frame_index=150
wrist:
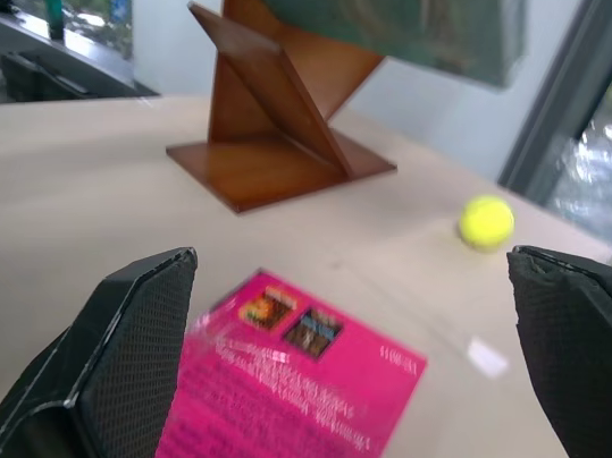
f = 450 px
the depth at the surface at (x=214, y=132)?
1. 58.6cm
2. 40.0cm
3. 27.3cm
1. 58.6cm
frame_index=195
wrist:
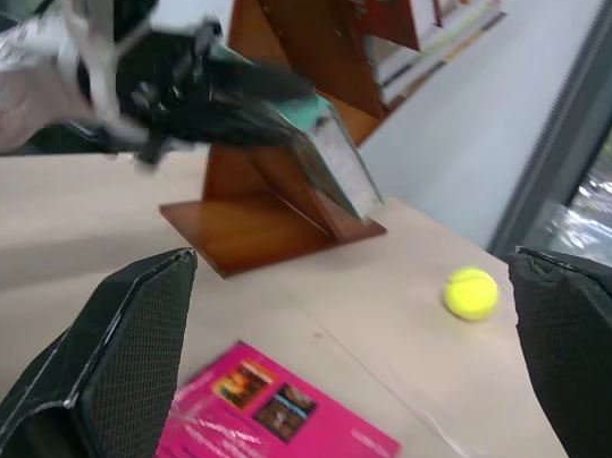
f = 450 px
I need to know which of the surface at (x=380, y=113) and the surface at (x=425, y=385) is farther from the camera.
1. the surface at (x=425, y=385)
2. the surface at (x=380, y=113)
2. the surface at (x=380, y=113)
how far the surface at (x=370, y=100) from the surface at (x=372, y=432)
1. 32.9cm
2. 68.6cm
1. 32.9cm
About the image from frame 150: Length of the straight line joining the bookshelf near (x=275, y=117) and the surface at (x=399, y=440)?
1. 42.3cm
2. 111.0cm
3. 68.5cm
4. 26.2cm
1. 42.3cm
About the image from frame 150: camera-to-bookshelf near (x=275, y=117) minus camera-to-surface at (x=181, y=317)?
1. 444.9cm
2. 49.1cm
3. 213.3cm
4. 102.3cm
2. 49.1cm
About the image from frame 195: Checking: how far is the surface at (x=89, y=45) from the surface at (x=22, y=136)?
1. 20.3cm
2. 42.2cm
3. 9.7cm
3. 9.7cm
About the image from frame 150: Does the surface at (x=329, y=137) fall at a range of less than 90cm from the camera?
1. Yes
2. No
1. Yes
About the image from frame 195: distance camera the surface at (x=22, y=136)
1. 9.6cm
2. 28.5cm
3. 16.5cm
2. 28.5cm
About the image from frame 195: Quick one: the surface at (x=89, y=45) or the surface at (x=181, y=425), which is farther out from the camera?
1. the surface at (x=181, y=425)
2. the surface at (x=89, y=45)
1. the surface at (x=181, y=425)
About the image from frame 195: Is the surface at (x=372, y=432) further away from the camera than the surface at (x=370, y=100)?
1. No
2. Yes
1. No
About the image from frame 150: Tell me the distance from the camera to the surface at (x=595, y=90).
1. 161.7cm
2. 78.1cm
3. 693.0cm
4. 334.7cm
2. 78.1cm
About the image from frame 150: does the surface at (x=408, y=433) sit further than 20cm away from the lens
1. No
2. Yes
2. Yes
